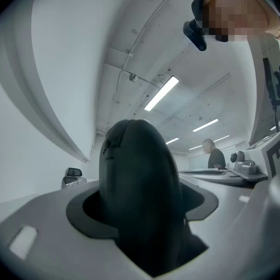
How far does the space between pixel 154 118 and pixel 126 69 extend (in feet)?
7.219

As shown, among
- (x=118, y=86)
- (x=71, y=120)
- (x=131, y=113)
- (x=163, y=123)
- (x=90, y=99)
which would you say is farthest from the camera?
(x=163, y=123)

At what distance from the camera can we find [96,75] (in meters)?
1.258

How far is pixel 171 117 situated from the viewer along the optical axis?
10.680ft

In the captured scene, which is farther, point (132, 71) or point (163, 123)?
point (163, 123)

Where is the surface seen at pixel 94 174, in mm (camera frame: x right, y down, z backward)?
(-2315, 1721, -3771)

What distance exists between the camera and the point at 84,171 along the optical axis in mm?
2894

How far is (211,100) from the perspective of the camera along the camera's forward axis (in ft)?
7.278

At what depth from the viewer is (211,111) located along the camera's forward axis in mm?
2684

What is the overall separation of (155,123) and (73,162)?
3333 millimetres

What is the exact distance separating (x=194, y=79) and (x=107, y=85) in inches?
93.79

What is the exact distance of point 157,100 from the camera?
6.468 ft

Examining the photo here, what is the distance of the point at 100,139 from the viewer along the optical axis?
439.0 centimetres

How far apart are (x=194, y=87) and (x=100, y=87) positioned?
270.1cm

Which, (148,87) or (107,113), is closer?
(148,87)

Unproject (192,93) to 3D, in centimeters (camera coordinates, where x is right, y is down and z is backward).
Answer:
(169.4, -151.1, -216.6)

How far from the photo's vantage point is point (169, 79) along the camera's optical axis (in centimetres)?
141.7
